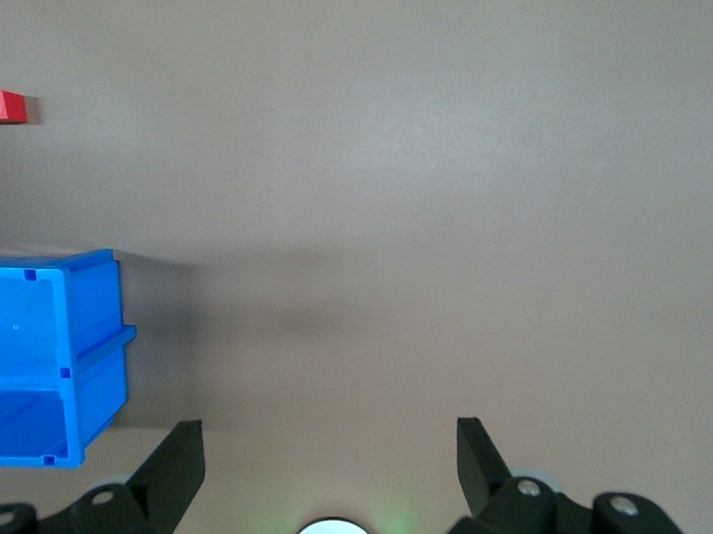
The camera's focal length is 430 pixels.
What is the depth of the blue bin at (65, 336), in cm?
52.1
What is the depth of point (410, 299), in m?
0.635
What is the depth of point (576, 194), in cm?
60.7
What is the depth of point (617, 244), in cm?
62.0
